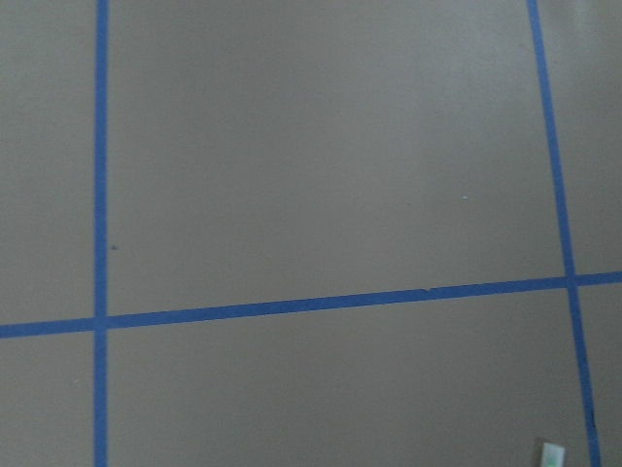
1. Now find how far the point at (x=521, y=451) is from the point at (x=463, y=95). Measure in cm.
31.9 cm.
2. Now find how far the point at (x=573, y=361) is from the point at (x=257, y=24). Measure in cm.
41.3 cm.
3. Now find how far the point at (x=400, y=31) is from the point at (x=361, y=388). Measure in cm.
32.4 cm.
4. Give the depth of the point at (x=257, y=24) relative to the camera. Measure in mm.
408 mm.
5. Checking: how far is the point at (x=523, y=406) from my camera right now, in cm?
38.8 cm.
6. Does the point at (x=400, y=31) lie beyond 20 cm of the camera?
Yes.
